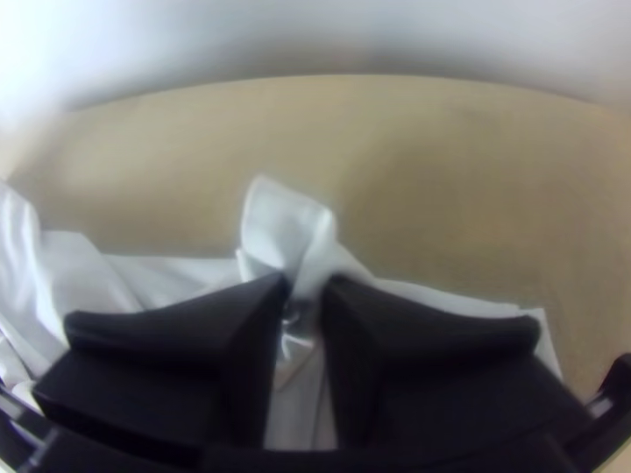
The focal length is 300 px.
| farther object (point (299, 394) | point (79, 144)) | point (79, 144) |
| line length point (106, 123) to point (299, 394) | 0.283 m |
| point (419, 89) distance to camera | 0.182 m |
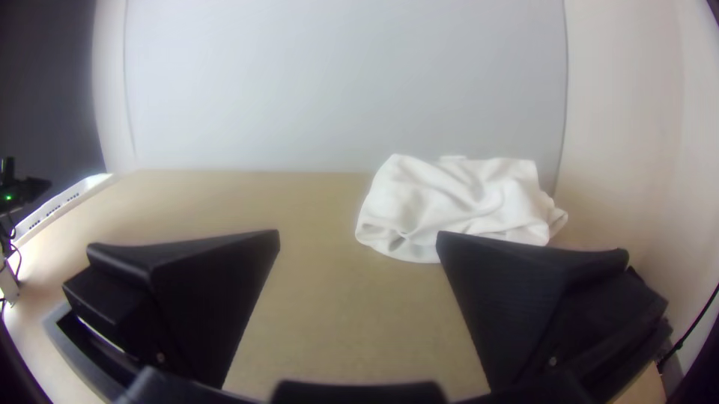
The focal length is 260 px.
| farther object (point (465, 129) | point (368, 304)) | point (465, 129) |
| line length point (368, 304) to point (164, 126) | 1.051 m |
| point (544, 95) distance to camera | 0.612 m |
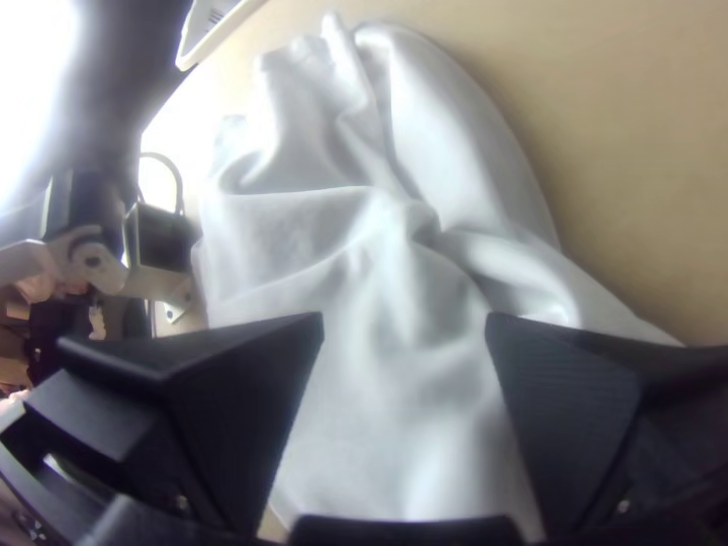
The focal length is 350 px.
| farther object (point (172, 277) | point (162, 184)) | point (162, 184) |
| line length point (162, 184) to point (674, 66) | 0.478 m |
| point (187, 226) distance to camera | 0.296 m |
